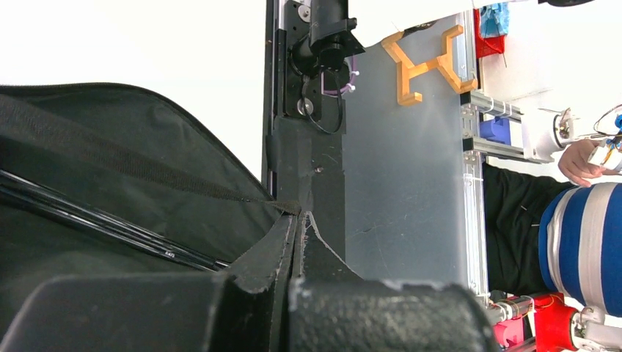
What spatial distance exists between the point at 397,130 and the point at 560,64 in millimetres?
1927

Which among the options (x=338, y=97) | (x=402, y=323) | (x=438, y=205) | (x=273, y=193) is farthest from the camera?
(x=438, y=205)

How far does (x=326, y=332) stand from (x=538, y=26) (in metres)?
2.67

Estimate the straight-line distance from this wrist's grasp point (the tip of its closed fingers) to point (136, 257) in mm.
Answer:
270

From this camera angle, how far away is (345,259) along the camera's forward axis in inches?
21.64

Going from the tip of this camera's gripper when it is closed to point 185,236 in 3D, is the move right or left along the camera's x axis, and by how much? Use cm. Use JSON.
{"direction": "left", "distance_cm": 13.9}

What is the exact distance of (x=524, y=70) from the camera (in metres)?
2.05

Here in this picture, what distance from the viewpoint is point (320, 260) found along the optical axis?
8.7 centimetres

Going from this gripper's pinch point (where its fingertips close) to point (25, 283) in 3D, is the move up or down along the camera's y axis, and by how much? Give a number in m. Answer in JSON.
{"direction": "down", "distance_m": 0.079}

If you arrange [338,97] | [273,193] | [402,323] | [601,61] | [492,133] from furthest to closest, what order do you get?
[601,61], [492,133], [338,97], [273,193], [402,323]

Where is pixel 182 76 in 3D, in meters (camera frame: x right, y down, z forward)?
(-0.172, -0.140, 0.428)

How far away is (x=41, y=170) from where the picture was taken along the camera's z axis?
303 mm

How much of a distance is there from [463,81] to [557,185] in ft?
1.78

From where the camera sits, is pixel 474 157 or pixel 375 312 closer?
pixel 375 312

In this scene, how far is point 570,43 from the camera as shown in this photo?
1871 mm

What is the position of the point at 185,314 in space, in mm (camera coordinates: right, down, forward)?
(-12, 14, 32)

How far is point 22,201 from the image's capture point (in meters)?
0.29

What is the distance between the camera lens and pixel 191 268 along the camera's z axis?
0.36m

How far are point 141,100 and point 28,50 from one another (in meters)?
0.12

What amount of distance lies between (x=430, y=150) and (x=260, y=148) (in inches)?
16.33

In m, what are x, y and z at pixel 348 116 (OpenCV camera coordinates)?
(0.072, -0.117, 0.582)

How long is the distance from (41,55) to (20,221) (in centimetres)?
18.7

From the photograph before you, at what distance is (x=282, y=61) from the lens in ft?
1.68

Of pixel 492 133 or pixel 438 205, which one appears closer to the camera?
pixel 438 205

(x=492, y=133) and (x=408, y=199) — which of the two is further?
(x=492, y=133)

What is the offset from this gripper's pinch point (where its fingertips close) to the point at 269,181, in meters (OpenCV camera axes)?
(-0.056, -0.015, 0.344)

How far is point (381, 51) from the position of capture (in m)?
0.65
